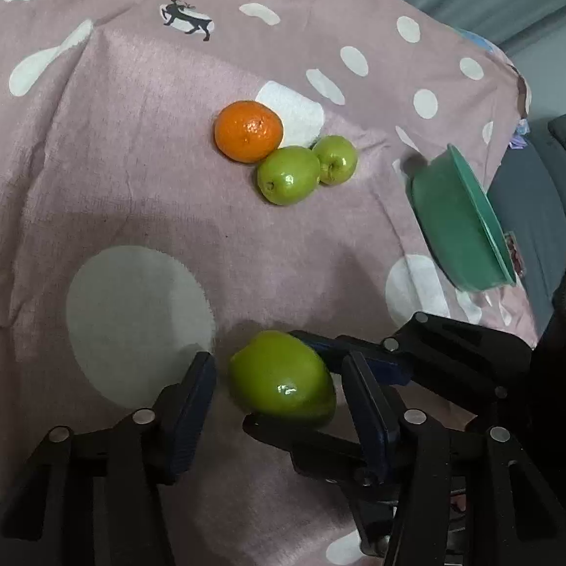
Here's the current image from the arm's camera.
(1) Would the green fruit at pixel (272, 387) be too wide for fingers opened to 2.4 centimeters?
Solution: yes
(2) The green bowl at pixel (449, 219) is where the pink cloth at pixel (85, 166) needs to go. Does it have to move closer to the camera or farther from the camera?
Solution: farther
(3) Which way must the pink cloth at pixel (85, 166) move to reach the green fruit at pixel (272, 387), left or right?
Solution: right
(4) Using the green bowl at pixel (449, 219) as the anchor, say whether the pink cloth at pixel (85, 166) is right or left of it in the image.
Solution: left
